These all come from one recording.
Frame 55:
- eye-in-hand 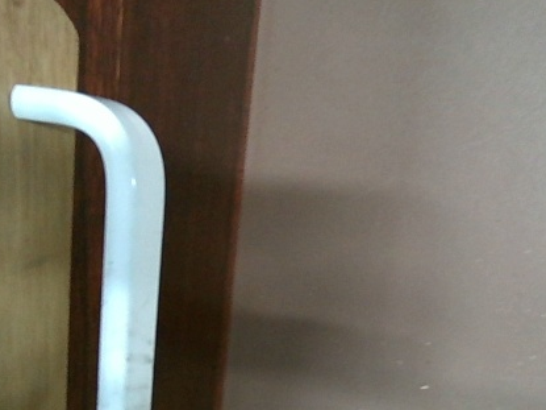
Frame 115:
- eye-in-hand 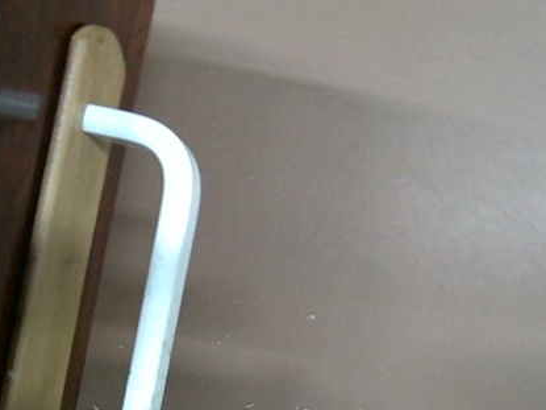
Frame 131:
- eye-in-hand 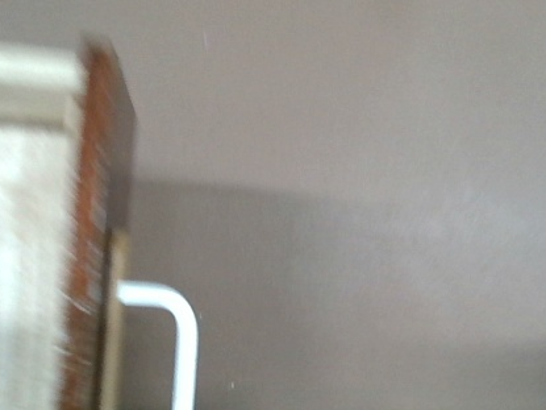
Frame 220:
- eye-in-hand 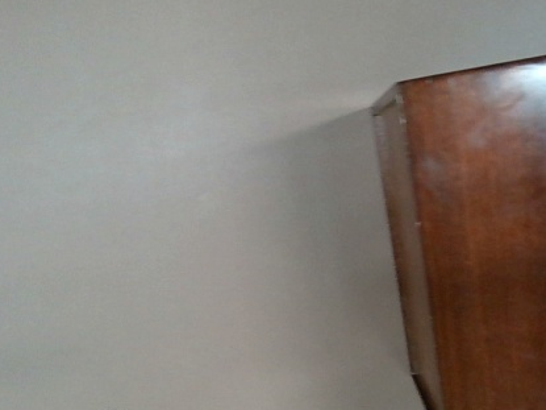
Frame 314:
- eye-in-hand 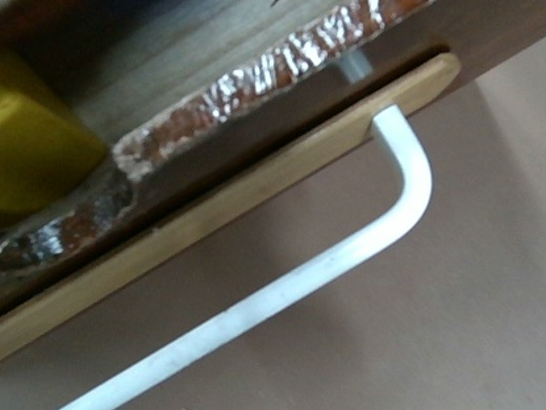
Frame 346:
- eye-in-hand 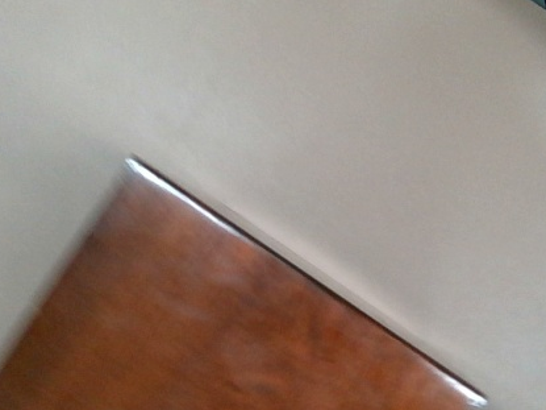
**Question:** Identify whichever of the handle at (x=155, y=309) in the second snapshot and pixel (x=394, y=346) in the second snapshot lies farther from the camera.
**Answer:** Pixel (x=394, y=346) in the second snapshot is deeper.

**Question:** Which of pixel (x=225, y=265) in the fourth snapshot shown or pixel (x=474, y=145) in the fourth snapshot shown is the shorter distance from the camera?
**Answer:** Pixel (x=474, y=145) in the fourth snapshot shown is the nearer one.

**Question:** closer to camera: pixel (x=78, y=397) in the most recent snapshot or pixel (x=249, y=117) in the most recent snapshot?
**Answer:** The closer one is pixel (x=78, y=397) in the most recent snapshot.

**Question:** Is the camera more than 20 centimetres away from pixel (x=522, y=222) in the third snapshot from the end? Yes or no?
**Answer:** Yes.

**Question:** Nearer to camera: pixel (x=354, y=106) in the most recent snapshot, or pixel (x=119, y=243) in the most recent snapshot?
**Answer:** Going with pixel (x=119, y=243) in the most recent snapshot.

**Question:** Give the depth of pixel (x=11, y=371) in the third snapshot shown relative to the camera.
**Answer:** Roughly 21.9 centimetres from the viewpoint.

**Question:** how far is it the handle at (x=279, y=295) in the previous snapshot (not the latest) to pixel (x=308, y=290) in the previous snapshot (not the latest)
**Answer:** It's about 0.8 centimetres.

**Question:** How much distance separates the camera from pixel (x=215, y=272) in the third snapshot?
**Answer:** 35.1 centimetres.

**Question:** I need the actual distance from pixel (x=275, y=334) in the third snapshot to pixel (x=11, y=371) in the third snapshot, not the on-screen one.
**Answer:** Just about 17.2 centimetres.

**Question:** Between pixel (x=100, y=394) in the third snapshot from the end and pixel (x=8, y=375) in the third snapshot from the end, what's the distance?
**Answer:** About 12.5 centimetres, straight-line.

